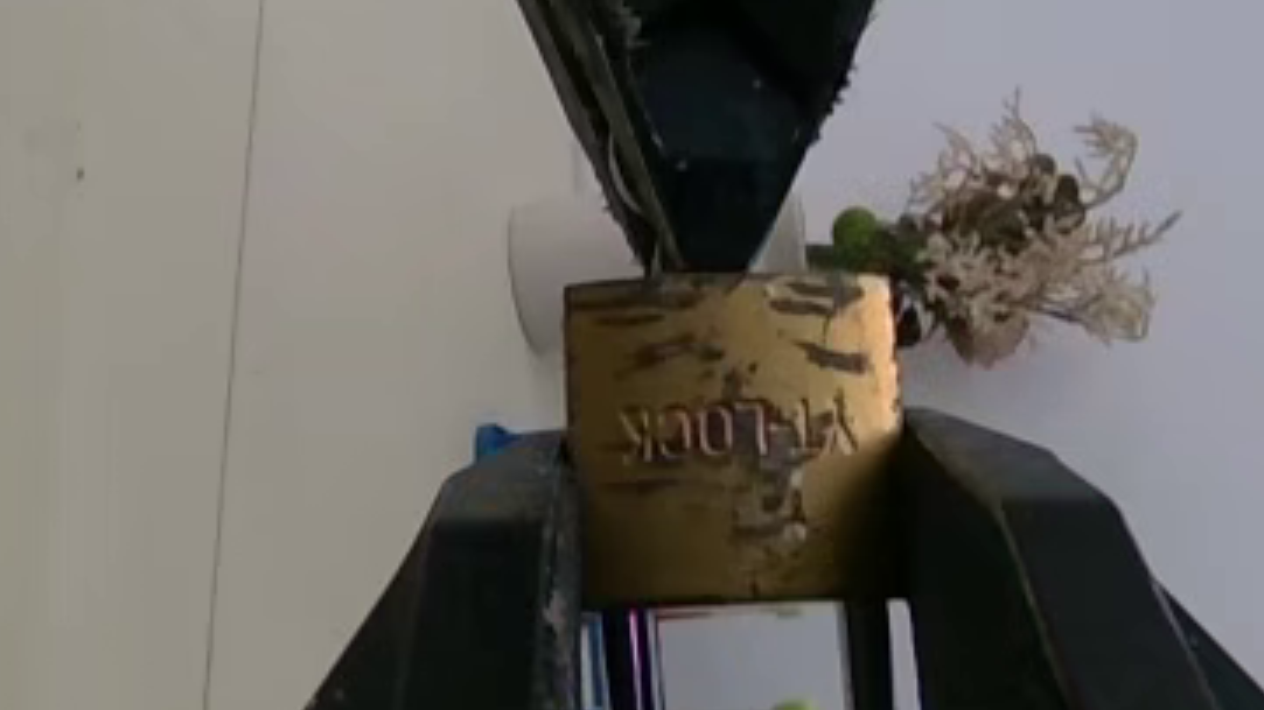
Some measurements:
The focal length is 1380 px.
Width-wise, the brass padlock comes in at 2.3 cm.
